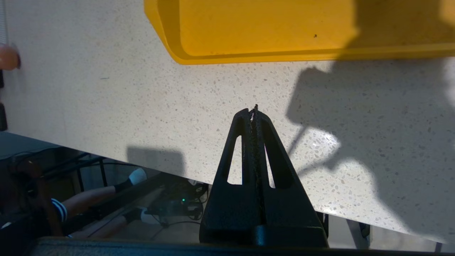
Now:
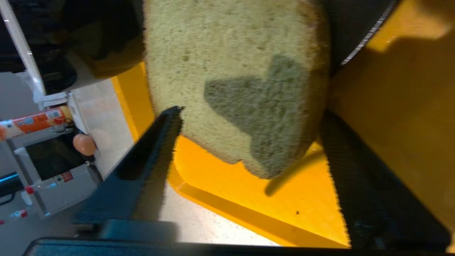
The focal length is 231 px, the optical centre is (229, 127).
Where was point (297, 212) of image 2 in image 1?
[313, 36]
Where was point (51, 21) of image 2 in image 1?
out of view
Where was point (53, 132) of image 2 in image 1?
out of view
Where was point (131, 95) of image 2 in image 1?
out of view
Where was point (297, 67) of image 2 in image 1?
out of view
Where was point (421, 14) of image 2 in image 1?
out of view
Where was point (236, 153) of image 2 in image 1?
out of view
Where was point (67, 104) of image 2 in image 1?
out of view
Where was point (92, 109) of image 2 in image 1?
[42, 9]
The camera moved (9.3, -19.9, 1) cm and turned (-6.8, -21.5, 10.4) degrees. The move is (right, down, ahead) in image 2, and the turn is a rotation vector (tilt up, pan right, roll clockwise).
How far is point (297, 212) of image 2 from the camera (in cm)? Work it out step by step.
Match in image 1: (313, 36)
Lens distortion: small
Corrected for the turn = (313, 36) rotated by (6.8, 21.5, -10.4) degrees = (415, -53)
Parallax in y = -53 - 212 = -265 px
Pixels from centre = -53 - 127 = -180 px
Depth = (focal length * move down - pixels from centre * move ahead) / parallax = (231 * (-19.9) - (-180) * 1) / (-265) = (-4596.9 - (-180)) / (-265) = -4416.9 / (-265) = 16.7 cm
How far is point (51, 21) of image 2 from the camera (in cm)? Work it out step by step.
Match in image 1: out of view, so can't triangulate
Estimated depth ≈ 15.6 cm
